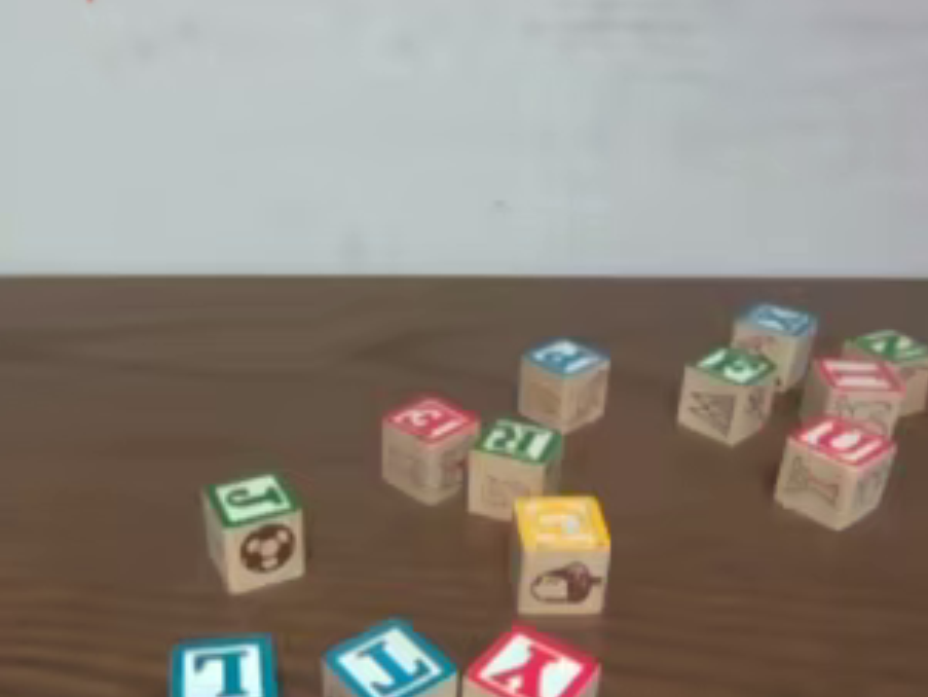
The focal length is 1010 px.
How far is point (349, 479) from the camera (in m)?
0.432
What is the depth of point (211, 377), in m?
0.514
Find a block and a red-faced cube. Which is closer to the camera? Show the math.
Block: pixel (386, 667), depth ≈ 29.4 cm
Red-faced cube: pixel (840, 457), depth ≈ 37.9 cm
Compare the depths: 29.4 < 37.9
Answer: block
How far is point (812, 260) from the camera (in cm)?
59.1
